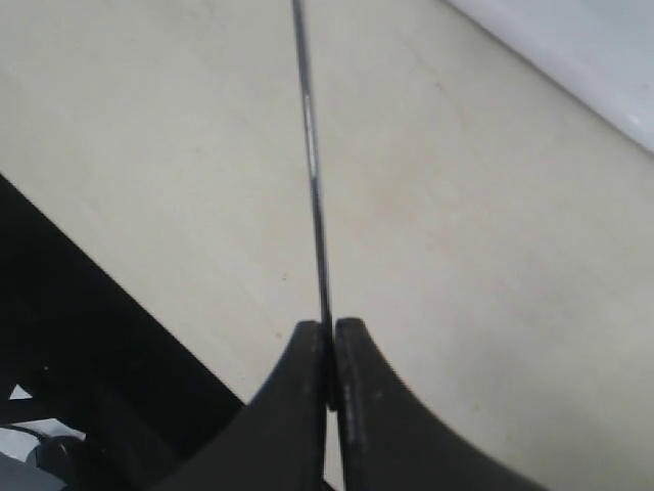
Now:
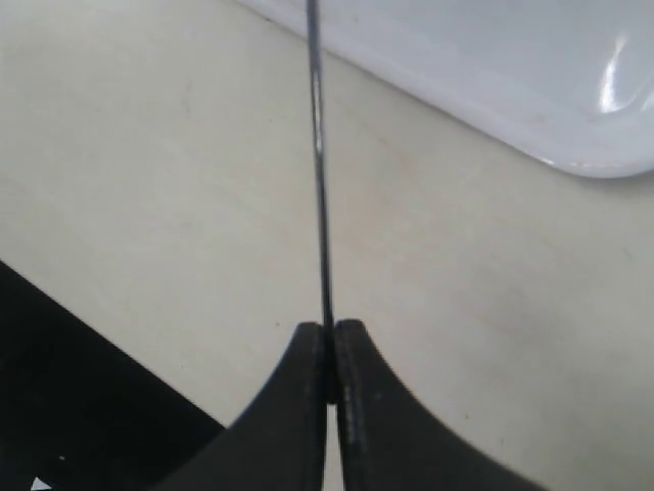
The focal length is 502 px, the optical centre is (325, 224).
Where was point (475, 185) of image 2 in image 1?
[547, 156]
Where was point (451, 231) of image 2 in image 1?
[506, 205]
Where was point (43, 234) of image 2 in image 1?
[39, 136]
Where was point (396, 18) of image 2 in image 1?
out of view
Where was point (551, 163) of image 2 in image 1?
[649, 145]
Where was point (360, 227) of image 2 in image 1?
[400, 184]
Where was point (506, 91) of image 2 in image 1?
[612, 48]
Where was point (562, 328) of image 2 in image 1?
[610, 330]
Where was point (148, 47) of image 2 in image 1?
out of view
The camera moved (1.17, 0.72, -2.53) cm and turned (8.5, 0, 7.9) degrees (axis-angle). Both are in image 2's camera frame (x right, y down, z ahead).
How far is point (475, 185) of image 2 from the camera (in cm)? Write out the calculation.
Same point in image 1: (547, 156)
Lens distortion: small
Without the rotation = (547, 156) rotated by (-8.5, 0, -7.9) degrees = (538, 201)
Parallax in x = 538 - 475 = 63 px
Pixels from centre = 538 - 325 = 213 px
Depth = (focal length * move right - pixels from centre * move ahead) / parallax = (502 * 1.17 - 213 * (-2.53)) / 63 = (587.34 - (-538.89)) / 63 = 1126.23 / 63 = 17.9 cm
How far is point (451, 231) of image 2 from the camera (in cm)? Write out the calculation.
Same point in image 1: (506, 205)
Lens distortion: small
Without the rotation = (506, 205) rotated by (-8.5, 0, -7.9) degrees = (507, 255)
Parallax in x = 507 - 451 = 56 px
Pixels from centre = 507 - 325 = 182 px
Depth = (focal length * move right - pixels from centre * move ahead) / parallax = (502 * 1.17 - 182 * (-2.53)) / 56 = (587.34 - (-460.46)) / 56 = 1047.8 / 56 = 18.7 cm
